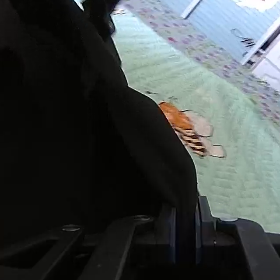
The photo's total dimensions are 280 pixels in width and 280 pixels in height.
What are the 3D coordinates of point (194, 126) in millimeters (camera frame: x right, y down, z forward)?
(81, -20, 482)

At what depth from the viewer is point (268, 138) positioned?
676mm

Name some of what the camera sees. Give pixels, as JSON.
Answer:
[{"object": "bedspread", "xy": [230, 125]}]

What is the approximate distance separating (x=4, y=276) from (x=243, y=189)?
0.387m

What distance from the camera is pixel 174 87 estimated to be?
0.562 m

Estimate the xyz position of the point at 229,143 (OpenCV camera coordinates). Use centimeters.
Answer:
(14.5, 0.6, 51.9)

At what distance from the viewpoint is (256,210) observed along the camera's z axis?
38.8 centimetres

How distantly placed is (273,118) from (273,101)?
31.5cm

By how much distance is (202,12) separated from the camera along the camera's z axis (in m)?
2.236

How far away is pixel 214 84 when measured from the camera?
29.42 inches

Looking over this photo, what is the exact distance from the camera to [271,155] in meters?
0.593

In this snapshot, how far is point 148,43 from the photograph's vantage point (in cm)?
69.5

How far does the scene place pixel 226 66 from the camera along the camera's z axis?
1135 mm
